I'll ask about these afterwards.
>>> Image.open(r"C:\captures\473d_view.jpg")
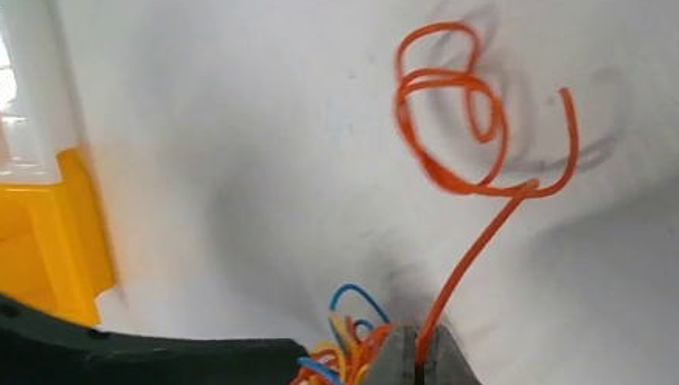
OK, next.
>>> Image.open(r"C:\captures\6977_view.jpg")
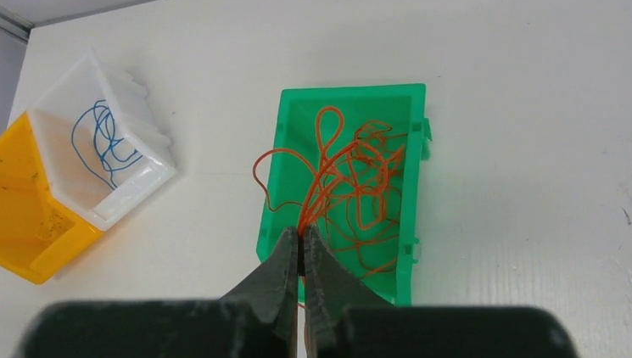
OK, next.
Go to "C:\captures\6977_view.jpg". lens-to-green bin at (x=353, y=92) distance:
11.7 inches
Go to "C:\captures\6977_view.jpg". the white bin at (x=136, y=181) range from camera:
15.9 inches
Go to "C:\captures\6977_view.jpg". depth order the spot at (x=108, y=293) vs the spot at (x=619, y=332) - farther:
the spot at (x=108, y=293)
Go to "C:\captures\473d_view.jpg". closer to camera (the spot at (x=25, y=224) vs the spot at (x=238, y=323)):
the spot at (x=238, y=323)
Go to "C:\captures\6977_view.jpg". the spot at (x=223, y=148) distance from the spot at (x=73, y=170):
7.5 inches
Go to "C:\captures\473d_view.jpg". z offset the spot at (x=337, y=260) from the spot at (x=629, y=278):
4.3 inches
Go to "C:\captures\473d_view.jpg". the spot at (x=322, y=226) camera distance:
10.4 inches
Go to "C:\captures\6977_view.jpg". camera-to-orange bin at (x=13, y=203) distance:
18.8 inches
